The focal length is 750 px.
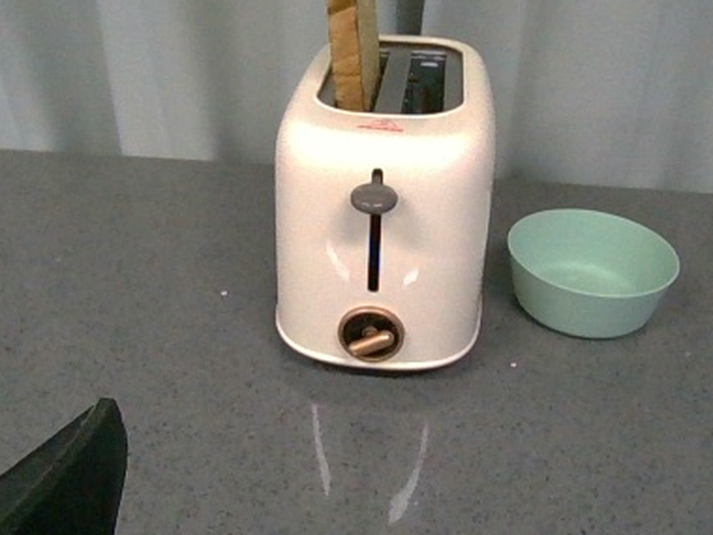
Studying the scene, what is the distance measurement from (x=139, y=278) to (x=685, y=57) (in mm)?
506

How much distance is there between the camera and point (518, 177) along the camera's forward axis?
75.7cm

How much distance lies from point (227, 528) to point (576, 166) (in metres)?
0.51

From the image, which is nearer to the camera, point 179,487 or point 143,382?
point 179,487

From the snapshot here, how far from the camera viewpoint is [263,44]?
0.71 meters

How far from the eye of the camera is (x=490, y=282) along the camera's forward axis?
0.58 metres

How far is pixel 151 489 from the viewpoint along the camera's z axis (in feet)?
1.30

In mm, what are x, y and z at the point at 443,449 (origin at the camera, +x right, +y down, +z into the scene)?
(49, 103, 425)

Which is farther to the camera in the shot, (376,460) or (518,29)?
(518,29)

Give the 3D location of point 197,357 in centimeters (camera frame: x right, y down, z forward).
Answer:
(-10.5, 5.9, 49.3)

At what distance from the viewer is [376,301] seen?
1.420 ft

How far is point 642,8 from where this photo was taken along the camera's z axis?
2.092 ft

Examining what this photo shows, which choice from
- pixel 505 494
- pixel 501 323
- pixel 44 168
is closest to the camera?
pixel 505 494

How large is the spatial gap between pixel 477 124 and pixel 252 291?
22.8 centimetres

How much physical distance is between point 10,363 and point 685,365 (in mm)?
445

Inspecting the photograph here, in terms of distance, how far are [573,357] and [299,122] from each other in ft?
0.79

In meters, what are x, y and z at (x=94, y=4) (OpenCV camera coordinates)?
(-0.245, -0.246, 0.698)

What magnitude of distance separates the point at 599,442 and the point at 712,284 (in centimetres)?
22.4

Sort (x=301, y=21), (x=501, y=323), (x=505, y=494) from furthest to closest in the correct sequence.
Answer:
(x=301, y=21), (x=501, y=323), (x=505, y=494)

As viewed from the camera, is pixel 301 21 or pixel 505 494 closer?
pixel 505 494

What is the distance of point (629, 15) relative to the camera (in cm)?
64.4

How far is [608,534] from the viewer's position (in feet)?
1.24

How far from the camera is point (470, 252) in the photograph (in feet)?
1.40
